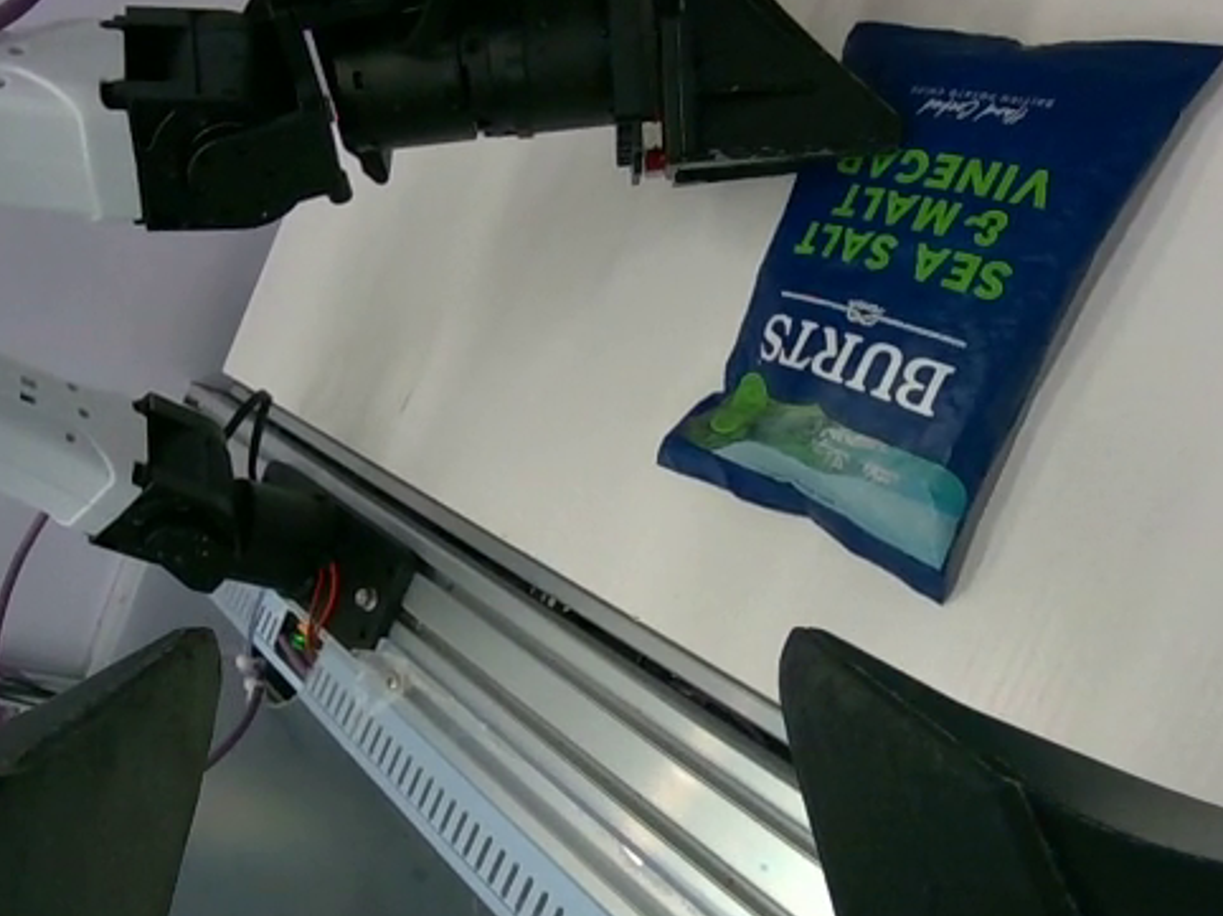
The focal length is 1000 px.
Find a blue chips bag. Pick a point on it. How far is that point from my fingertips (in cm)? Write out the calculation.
Where the fingertips would meet: at (495, 648), depth ≈ 14.9 cm
Blue chips bag: at (922, 267), depth ≈ 34.5 cm
Ahead = object depth − fingertip depth = 34.5 − 14.9 = 19.6 cm
Right of the fingertips ≈ 14.7 cm
Down from the fingertips ≈ -10.7 cm
Total distance = √(ahead² + right² + down²) = √(19.6² + 14.7² + (-10.7)²) = 26.7 cm
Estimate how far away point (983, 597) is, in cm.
33.3
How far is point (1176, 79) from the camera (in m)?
0.315
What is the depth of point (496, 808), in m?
0.471
